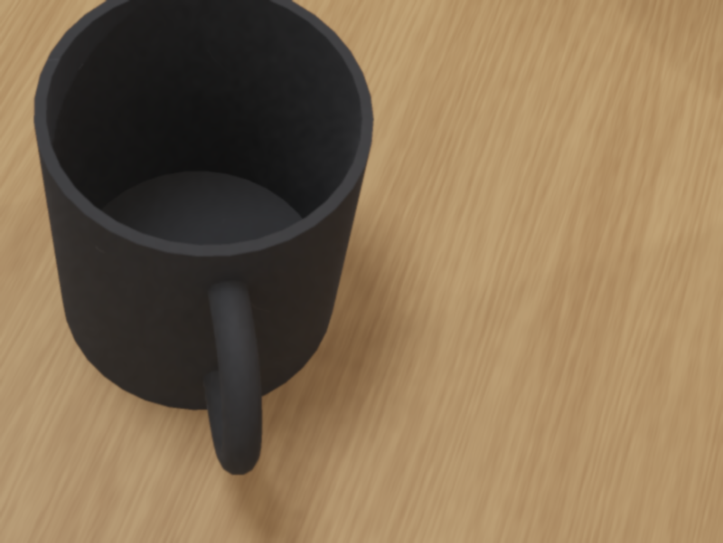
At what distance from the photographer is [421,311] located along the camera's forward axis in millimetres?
415

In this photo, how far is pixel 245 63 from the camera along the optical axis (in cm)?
37.4

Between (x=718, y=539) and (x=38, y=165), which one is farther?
(x=38, y=165)

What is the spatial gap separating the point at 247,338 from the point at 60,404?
97 mm

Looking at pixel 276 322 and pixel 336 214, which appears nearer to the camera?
pixel 336 214

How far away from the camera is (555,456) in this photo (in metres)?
0.397

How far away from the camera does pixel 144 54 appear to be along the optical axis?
365 mm

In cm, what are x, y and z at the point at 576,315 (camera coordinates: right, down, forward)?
(6.8, 1.4, 42.1)

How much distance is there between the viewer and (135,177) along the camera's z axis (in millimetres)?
415

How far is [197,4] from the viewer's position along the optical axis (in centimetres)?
35.3

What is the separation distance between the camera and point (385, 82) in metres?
0.456

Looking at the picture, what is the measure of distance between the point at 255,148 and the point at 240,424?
0.389 ft

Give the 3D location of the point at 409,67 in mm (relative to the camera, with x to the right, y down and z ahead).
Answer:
(17, -71, 460)

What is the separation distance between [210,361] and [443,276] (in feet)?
0.309

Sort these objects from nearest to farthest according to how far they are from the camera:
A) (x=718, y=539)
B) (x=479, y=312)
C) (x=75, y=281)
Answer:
1. (x=75, y=281)
2. (x=718, y=539)
3. (x=479, y=312)

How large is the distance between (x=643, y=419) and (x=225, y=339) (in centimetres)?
15.4

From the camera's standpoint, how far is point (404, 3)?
1.555ft
